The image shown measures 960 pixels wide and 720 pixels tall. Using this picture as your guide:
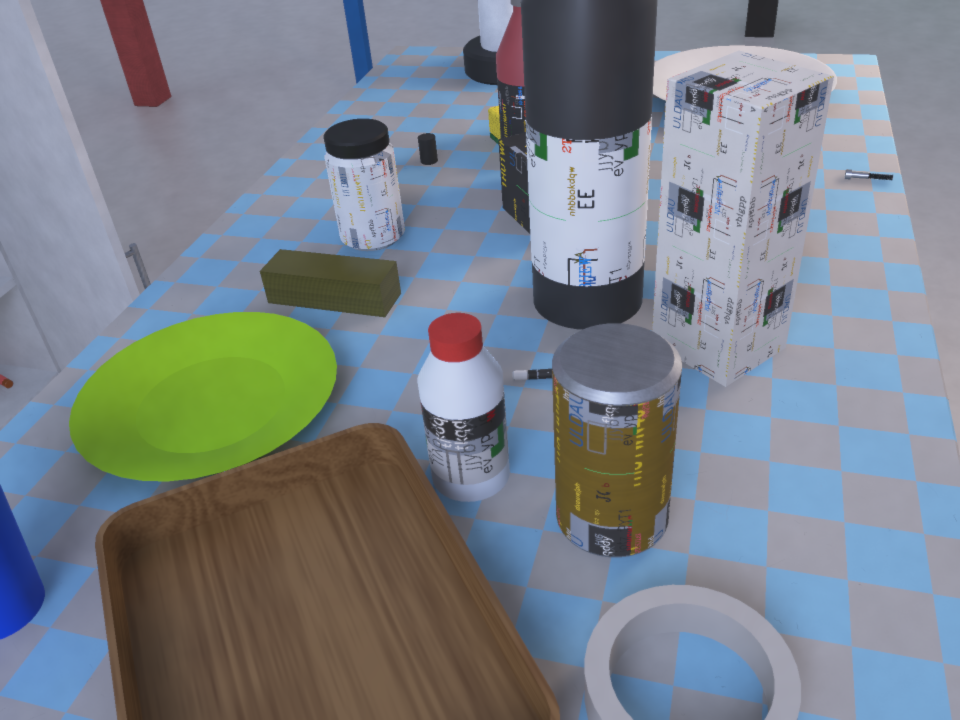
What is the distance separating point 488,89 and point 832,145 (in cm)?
41.8

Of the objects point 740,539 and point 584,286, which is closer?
point 740,539

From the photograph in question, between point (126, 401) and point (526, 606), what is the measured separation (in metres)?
0.34

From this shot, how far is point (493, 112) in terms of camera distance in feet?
3.08

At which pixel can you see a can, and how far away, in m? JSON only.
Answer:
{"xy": [614, 437], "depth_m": 0.434}

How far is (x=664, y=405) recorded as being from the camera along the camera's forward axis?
43.0 centimetres

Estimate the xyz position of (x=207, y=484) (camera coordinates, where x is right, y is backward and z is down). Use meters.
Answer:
(-0.163, -0.519, 0.074)

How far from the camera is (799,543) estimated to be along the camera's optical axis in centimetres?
49.3

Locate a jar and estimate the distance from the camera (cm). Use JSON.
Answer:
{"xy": [364, 184], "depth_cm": 74.3}

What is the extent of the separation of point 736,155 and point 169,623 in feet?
1.37

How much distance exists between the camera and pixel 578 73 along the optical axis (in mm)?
549

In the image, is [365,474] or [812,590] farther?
[365,474]

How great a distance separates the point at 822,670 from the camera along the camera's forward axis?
0.43 meters

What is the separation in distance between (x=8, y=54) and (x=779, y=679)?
1.18 metres

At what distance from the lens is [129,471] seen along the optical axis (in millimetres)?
556

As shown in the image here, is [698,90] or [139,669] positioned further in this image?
[698,90]

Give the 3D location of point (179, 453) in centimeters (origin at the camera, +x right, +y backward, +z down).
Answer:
(-20.2, -58.5, 6.3)

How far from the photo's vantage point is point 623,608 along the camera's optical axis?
43.9 cm

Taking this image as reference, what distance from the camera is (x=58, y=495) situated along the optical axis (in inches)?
22.36
